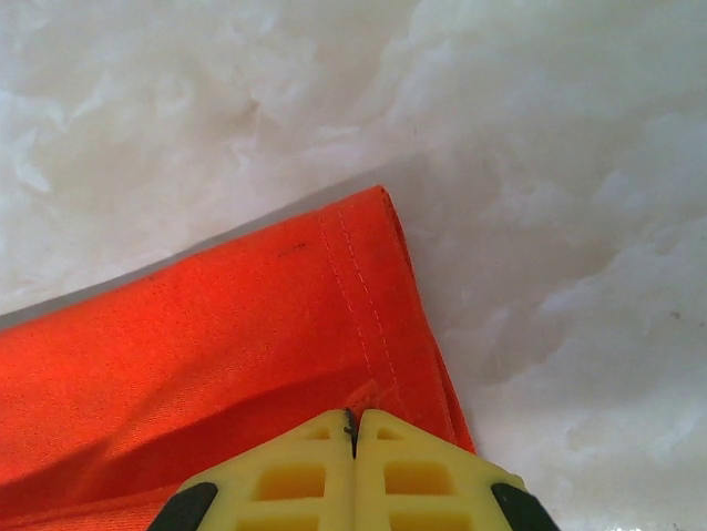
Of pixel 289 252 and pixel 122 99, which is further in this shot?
pixel 122 99

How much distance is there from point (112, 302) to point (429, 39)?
0.135 meters

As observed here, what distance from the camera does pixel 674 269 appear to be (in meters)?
0.118

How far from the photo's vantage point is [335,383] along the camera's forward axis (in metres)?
0.132

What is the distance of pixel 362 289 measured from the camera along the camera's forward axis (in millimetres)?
131

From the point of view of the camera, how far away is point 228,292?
13.9cm

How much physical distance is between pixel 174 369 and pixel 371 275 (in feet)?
0.237

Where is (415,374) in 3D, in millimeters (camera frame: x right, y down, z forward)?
(18, 32, 127)

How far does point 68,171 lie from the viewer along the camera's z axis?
0.522 ft

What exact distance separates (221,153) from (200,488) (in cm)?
11.3

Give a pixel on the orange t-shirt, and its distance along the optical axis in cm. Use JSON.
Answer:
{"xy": [221, 333], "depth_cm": 13.9}

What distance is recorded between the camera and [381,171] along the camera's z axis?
0.136m

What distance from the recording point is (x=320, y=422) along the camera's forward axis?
84 millimetres

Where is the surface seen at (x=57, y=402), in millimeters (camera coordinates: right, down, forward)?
(-103, 48, 150)

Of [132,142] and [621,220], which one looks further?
[132,142]

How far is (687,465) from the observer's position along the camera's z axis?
4.50 inches

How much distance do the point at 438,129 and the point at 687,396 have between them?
10.2cm
